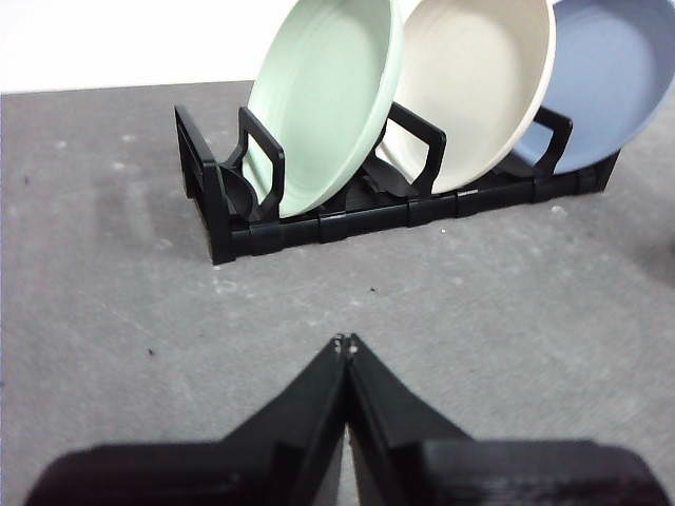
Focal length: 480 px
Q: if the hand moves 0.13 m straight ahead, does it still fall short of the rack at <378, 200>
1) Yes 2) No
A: 1)
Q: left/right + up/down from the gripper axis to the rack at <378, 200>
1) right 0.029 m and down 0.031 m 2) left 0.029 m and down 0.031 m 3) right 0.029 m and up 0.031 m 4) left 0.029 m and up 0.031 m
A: 1)
